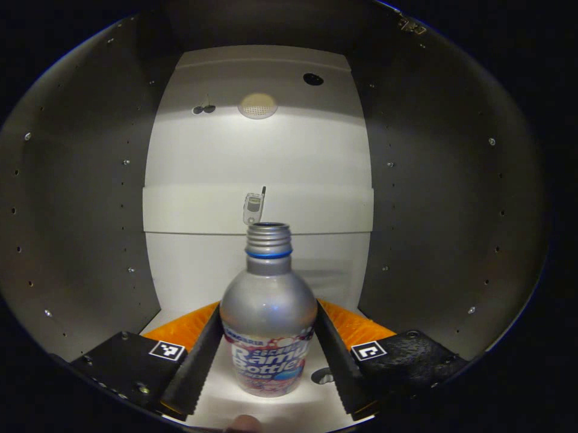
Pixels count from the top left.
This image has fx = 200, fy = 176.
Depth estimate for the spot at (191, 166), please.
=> 225 millimeters
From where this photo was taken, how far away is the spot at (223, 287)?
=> 237 millimeters
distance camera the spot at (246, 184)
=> 237 millimeters
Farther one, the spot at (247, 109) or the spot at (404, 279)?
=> the spot at (247, 109)
